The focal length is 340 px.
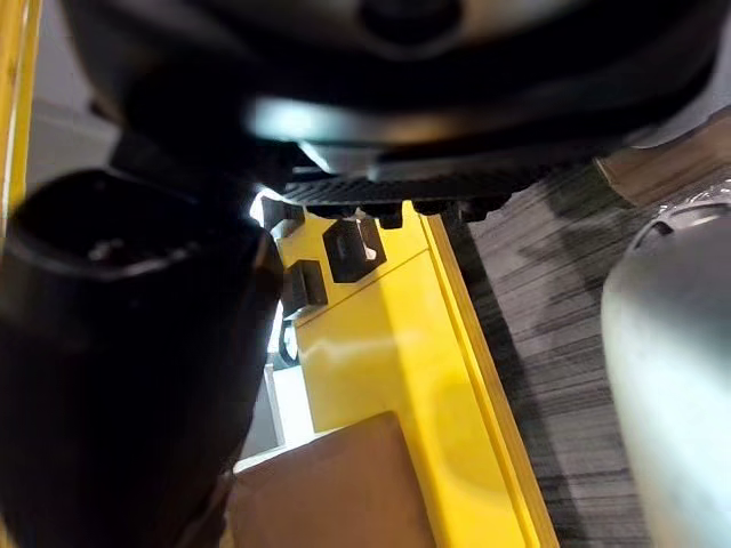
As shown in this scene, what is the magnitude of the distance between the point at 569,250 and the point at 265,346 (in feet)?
2.169

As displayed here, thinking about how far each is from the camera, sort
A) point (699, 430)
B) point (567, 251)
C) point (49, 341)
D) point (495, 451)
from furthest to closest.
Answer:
1. point (567, 251)
2. point (495, 451)
3. point (699, 430)
4. point (49, 341)

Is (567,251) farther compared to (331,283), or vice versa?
(331,283)

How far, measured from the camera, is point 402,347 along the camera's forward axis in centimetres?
62.5

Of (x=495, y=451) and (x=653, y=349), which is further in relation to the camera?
(x=495, y=451)

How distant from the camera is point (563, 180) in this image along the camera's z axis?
0.620 m

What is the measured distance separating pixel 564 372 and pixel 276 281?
0.677 m

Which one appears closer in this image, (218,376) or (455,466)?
(218,376)

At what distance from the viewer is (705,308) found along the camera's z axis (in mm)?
72

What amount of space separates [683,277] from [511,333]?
649 millimetres

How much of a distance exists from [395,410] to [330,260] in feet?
1.019

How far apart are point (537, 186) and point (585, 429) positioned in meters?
0.443

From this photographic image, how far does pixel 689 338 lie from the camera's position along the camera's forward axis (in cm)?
7.0

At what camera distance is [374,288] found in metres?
0.665

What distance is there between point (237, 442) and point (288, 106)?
0.200 feet

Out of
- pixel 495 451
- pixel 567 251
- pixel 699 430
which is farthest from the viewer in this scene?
pixel 567 251

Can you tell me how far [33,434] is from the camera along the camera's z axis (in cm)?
4.1

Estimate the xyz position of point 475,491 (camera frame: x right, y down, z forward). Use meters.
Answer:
(0.159, 0.326, 0.537)

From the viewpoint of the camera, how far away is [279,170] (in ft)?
0.225

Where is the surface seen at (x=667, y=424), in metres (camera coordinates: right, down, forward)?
(0.058, 0.028, 0.067)

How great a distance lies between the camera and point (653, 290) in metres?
0.082

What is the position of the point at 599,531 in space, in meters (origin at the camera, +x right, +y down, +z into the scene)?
(0.384, 0.425, 0.582)

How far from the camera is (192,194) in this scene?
62 millimetres
